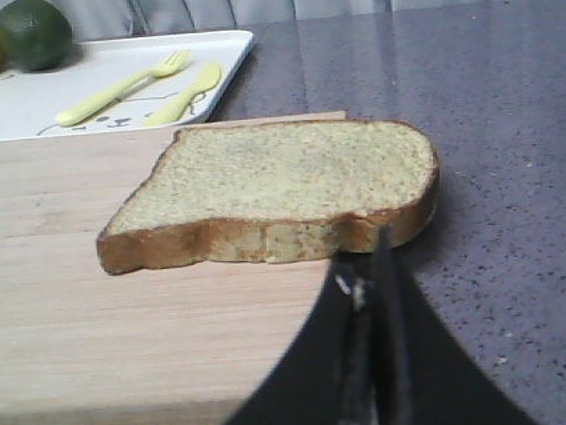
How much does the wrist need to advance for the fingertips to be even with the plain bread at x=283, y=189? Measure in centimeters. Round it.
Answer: About 17 centimeters along the axis.
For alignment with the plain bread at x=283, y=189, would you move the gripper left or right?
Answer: Left, that's it.
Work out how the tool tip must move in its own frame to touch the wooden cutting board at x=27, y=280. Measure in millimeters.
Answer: The hand-frame displacement from the fingertips to the wooden cutting board at x=27, y=280 is 144 millimeters to the left, 87 millimeters down and 142 millimeters forward.
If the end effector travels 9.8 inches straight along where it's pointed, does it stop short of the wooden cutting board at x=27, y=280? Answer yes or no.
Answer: no
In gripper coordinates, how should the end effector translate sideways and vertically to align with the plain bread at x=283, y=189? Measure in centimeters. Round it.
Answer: Aligning the claw with the plain bread at x=283, y=189 in gripper coordinates takes 4 centimeters to the left and 6 centimeters down.
